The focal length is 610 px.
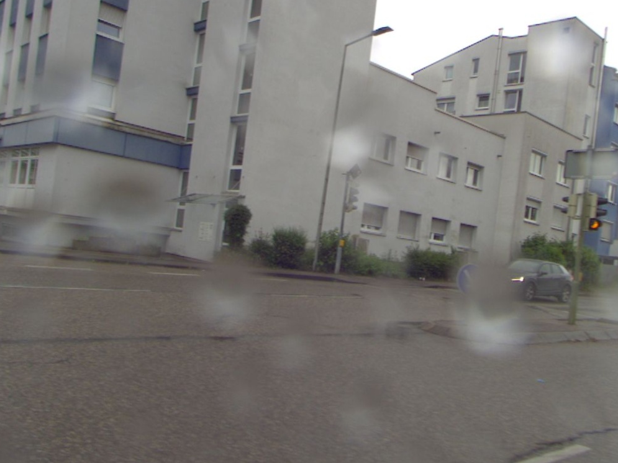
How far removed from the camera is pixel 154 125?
26018 mm

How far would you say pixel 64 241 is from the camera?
78.4ft

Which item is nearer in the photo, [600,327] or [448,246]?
[600,327]

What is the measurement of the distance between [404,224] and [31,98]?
17611 mm

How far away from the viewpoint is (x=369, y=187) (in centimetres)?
2815

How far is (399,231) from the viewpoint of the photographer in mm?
29955

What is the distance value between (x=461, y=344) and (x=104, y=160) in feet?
59.3

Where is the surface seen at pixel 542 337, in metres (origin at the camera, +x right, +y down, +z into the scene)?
(4.52, 1.97, 11.74)

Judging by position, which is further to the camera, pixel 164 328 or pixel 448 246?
pixel 448 246

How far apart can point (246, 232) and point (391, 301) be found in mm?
7374

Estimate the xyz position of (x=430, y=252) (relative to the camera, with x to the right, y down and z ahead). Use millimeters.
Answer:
(5134, 872, 25672)

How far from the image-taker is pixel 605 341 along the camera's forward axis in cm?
1321

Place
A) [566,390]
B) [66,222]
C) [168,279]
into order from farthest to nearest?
[66,222], [168,279], [566,390]

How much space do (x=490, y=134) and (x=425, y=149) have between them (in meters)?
5.81

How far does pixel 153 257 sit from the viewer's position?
71.0ft

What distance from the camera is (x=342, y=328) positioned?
10502 millimetres

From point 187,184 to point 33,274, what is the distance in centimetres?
1491

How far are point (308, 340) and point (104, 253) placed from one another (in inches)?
558

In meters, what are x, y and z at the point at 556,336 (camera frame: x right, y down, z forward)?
(4.94, 2.01, 12.13)

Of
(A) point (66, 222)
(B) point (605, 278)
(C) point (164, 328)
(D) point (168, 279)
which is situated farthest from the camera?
(B) point (605, 278)

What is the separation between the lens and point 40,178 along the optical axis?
81.0 feet

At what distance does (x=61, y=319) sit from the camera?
26.5ft

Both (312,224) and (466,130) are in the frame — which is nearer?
(312,224)
